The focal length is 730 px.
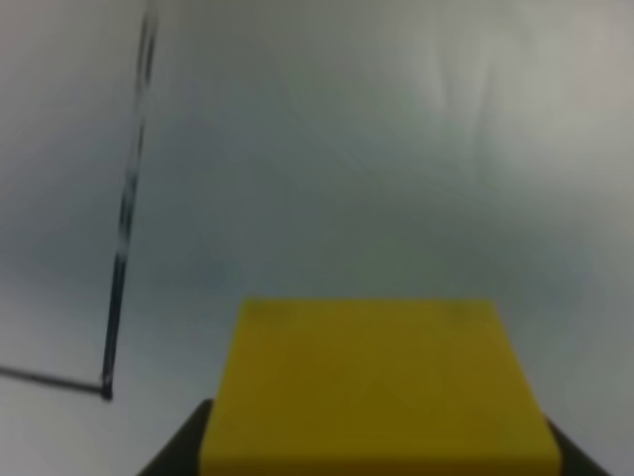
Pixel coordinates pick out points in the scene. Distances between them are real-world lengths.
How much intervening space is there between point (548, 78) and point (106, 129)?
0.319 ft

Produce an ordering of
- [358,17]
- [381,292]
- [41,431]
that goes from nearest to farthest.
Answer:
[358,17], [381,292], [41,431]

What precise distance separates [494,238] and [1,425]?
135 millimetres

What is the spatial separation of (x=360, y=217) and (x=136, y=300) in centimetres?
5.8

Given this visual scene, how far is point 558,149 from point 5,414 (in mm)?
152

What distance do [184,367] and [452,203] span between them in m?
0.078

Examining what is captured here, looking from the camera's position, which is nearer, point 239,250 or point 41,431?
point 239,250

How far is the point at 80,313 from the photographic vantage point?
184 mm

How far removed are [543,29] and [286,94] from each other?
5.6 centimetres

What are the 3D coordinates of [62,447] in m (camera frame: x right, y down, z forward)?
(-0.067, 0.055, 0.198)

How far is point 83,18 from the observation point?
0.161 m

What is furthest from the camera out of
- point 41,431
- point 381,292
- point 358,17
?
point 41,431

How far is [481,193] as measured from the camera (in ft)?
0.541

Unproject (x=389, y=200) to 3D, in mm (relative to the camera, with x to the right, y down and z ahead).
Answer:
(16, -8, 167)

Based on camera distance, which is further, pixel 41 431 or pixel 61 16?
pixel 41 431

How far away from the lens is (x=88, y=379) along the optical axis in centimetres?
19.0

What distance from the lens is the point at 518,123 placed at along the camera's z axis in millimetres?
159

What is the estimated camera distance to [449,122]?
160 millimetres

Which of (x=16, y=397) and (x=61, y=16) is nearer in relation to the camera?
(x=61, y=16)

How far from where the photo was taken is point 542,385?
180 millimetres

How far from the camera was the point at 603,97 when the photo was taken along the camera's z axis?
15.6 cm

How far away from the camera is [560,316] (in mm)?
173

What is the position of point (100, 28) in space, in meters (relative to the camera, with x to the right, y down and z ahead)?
(-0.046, -0.045, 0.161)
